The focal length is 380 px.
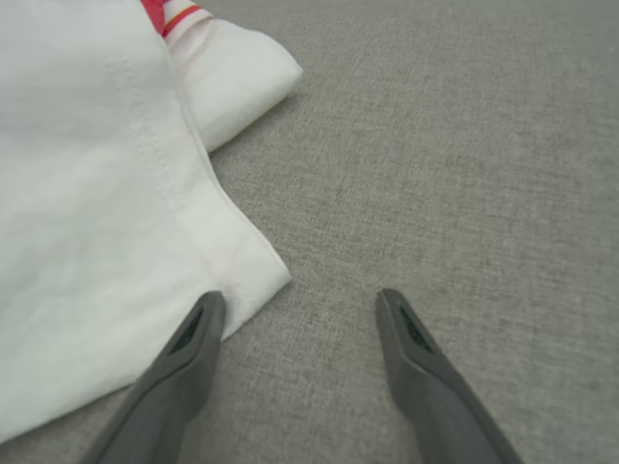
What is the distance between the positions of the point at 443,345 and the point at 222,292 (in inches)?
2.24

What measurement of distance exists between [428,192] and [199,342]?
3.29 inches

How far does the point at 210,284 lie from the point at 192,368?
29 mm

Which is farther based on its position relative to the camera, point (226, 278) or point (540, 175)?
point (540, 175)

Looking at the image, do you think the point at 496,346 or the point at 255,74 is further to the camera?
the point at 255,74

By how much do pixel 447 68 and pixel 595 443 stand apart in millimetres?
147

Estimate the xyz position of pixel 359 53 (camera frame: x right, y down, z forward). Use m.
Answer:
(0.024, -0.086, 0.183)

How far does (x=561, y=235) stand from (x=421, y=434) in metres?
0.073

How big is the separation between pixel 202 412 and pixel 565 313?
92 millimetres

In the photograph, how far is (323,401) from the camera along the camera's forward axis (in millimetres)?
87

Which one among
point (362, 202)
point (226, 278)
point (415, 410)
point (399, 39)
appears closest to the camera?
point (415, 410)

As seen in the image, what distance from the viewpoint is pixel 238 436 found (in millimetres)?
84

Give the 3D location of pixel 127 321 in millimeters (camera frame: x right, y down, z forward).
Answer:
(-46, 23, 93)

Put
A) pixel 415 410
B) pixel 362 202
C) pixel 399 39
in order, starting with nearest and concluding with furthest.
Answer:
pixel 415 410 < pixel 362 202 < pixel 399 39

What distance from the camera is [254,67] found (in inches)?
5.59

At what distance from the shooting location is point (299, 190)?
126 mm

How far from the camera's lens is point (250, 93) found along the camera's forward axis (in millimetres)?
138

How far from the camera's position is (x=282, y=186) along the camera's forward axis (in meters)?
0.128

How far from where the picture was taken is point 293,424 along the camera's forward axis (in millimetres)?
84

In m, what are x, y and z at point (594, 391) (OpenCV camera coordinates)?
(0.063, 0.036, 0.084)

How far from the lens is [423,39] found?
0.612 feet

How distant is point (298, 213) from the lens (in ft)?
0.395
